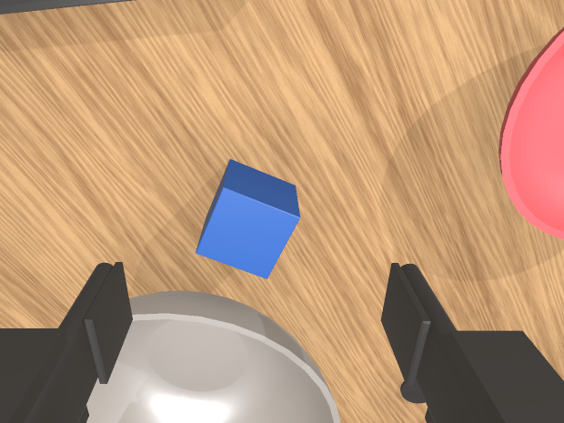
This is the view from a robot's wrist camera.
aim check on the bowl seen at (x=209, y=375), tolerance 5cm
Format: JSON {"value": false}
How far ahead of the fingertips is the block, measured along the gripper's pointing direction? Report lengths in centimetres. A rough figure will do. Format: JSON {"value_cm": 3}
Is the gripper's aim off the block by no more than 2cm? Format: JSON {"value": true}
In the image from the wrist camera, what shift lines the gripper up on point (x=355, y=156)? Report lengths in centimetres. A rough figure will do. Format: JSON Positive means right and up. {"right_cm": 4, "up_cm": 2}
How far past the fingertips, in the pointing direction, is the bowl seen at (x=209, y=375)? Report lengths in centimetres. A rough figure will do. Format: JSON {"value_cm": 6}
